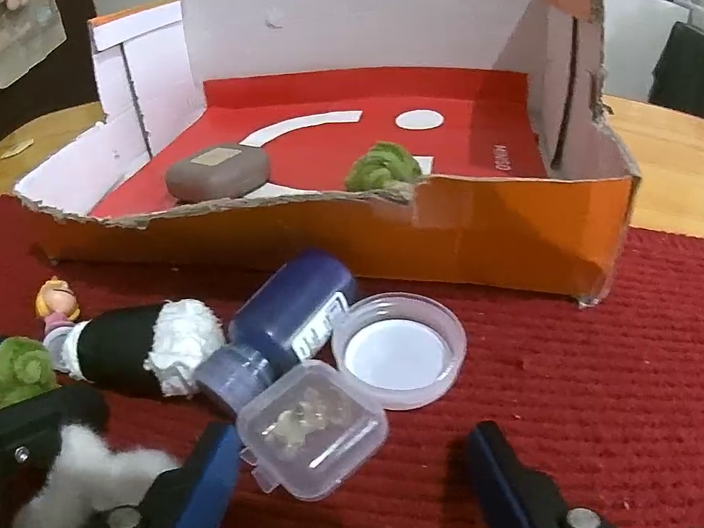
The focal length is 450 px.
**Question:** Compared with the torn-edged box at (476, 70), is the blue bottle further right or left in the photo?
**Answer:** left

**Question:** Looking at the gripper camera image, is the blue bottle narrower than 2 inches?
**Answer:** yes

**Question:** Which vertical direction in the frame gets the blue bottle over to the torn-edged box at (476, 70)?
**Answer:** up

**Question:** which direction in depth does the torn-edged box at (476, 70) travel to get to the blue bottle: farther from the camera or closer to it?
**Answer:** closer

